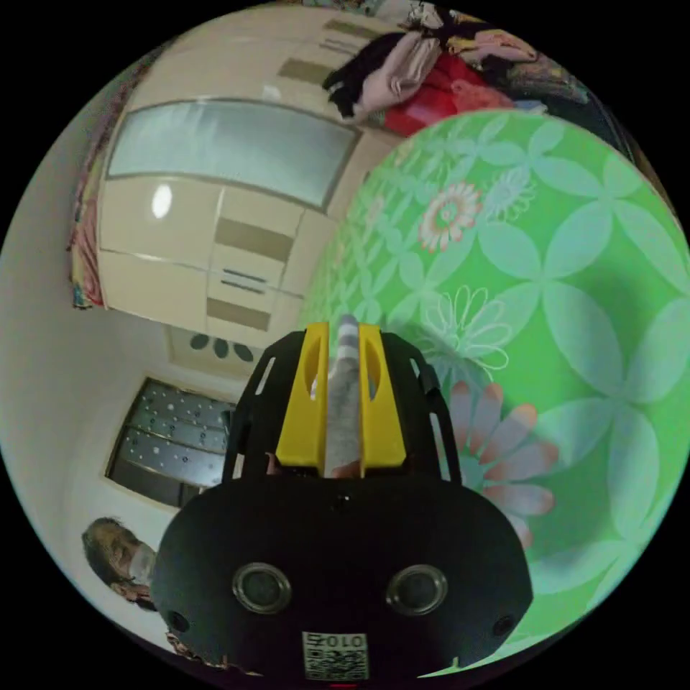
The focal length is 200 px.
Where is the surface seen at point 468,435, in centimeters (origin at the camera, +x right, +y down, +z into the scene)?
(7.6, 5.0, 10.2)

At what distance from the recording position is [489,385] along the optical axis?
0.098 meters

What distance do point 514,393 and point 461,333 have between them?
5.5cm

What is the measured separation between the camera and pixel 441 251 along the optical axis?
6.13 inches

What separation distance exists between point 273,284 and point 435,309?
3.699ft

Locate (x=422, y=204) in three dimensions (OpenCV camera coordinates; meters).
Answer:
(0.096, -0.177, 0.192)

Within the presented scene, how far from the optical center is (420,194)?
0.658 ft

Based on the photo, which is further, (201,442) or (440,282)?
(201,442)

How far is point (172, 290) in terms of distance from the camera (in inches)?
38.54

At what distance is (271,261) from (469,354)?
1.140 m

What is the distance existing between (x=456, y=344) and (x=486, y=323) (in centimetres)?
2.7

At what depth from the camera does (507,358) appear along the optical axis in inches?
3.57

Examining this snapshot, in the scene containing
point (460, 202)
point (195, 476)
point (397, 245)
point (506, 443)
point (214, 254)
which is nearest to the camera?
point (506, 443)

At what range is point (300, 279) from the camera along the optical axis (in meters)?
1.118

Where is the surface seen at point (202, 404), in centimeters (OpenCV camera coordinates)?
(-201.1, 74.4, 240.9)

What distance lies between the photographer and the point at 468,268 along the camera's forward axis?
126 mm

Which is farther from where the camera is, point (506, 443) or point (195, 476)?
point (195, 476)

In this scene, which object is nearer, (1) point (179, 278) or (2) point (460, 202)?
(2) point (460, 202)

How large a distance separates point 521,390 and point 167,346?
321.0 cm

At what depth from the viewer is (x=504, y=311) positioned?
0.317 ft

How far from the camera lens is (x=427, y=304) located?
0.163m

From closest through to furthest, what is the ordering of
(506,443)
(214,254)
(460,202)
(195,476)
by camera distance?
(506,443), (460,202), (214,254), (195,476)

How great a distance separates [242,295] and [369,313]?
110.6cm
